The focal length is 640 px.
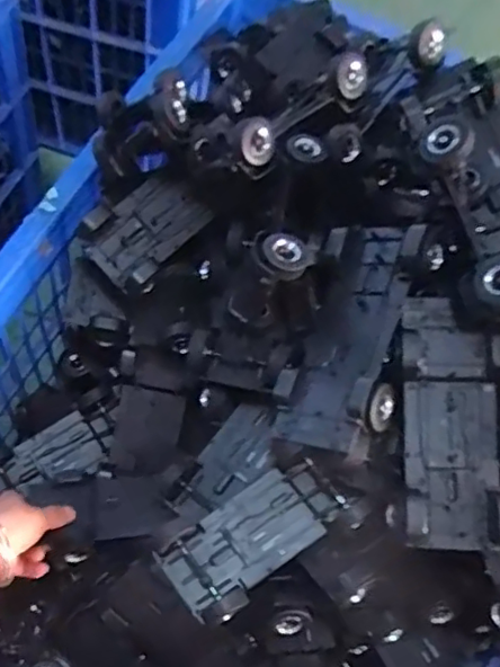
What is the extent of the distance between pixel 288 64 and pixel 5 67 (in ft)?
1.274

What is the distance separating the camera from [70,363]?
699 millimetres

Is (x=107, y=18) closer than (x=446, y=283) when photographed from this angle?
No

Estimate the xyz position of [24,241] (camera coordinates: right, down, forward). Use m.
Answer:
(-0.214, -0.084, 0.603)

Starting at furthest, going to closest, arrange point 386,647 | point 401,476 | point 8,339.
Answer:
1. point 8,339
2. point 386,647
3. point 401,476

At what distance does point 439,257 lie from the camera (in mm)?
556

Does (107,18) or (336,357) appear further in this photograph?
(107,18)

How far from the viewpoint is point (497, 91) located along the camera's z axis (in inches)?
26.04

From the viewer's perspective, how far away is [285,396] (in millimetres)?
542

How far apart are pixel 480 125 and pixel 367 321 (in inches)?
9.16

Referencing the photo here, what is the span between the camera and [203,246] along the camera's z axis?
25.31 inches

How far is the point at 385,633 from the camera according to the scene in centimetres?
54.8

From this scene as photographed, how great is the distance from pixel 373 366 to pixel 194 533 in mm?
195

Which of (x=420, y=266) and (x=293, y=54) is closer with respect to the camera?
(x=420, y=266)

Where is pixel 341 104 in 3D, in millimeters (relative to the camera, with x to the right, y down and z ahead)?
(76, -198, 651)

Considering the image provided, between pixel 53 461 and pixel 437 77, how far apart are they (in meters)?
0.527

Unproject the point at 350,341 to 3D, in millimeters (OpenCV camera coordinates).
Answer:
(79, 12, 551)

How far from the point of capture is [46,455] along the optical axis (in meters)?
0.654

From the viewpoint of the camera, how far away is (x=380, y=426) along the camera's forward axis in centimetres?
51.4

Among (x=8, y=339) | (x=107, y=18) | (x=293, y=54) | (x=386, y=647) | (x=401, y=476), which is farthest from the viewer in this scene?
(x=107, y=18)

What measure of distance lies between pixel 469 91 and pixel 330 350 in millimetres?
282

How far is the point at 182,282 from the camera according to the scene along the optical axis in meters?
0.644

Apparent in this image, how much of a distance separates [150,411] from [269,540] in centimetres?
20.3
